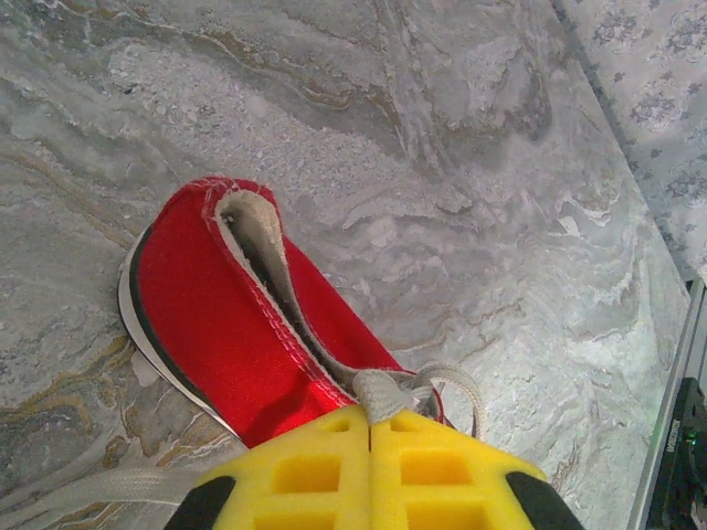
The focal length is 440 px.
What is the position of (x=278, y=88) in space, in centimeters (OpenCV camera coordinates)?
(-4.2, -9.3, 22.6)

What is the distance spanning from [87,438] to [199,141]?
0.12 metres

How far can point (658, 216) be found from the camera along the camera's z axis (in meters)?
0.61

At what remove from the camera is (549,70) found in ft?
1.52

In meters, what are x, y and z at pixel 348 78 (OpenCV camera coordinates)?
(-0.006, -0.113, 0.261)

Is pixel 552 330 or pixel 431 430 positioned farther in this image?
pixel 552 330

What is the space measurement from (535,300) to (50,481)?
0.30 m

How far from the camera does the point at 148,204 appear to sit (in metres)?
0.17

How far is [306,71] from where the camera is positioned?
0.24 metres

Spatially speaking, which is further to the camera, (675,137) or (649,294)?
(675,137)

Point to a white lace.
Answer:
(381, 389)

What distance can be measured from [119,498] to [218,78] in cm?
17.7

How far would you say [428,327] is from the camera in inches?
9.76

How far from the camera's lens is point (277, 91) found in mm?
225

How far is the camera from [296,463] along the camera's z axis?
0.235 feet

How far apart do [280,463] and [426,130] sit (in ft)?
0.87

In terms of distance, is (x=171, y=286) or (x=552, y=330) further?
(x=552, y=330)

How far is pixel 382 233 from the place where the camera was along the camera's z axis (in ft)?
0.80
